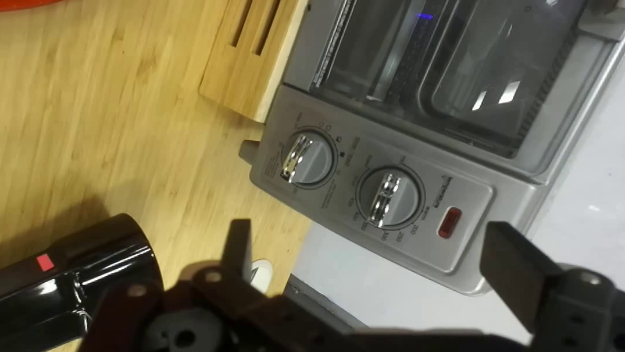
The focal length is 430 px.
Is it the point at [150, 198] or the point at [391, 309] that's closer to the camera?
The point at [150, 198]

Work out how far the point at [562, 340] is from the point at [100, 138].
297 millimeters

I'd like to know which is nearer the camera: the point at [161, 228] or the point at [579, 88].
The point at [579, 88]

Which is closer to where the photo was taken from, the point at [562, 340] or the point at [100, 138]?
The point at [562, 340]

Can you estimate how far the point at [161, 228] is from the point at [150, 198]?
37 millimeters

